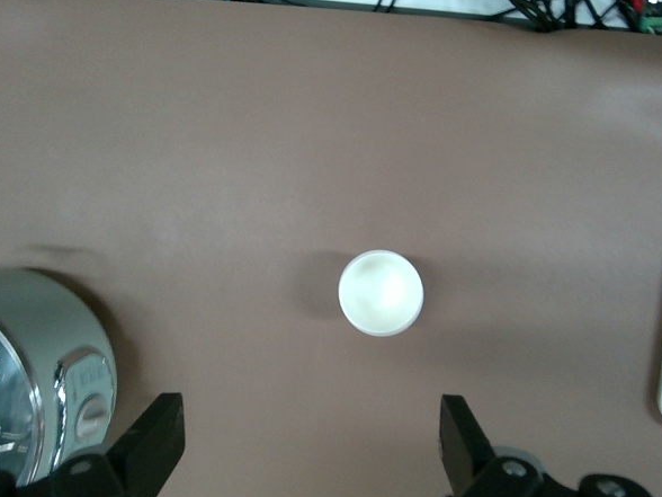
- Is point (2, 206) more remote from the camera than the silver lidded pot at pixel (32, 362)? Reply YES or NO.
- YES
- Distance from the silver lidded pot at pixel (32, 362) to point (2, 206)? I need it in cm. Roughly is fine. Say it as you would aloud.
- twenty-three centimetres
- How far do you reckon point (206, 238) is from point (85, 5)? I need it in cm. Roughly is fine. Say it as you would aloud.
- twenty-nine centimetres
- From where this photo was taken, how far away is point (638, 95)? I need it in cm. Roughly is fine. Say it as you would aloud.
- forty-seven centimetres
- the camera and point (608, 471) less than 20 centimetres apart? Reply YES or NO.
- NO
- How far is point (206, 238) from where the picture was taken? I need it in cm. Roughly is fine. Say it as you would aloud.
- forty-nine centimetres
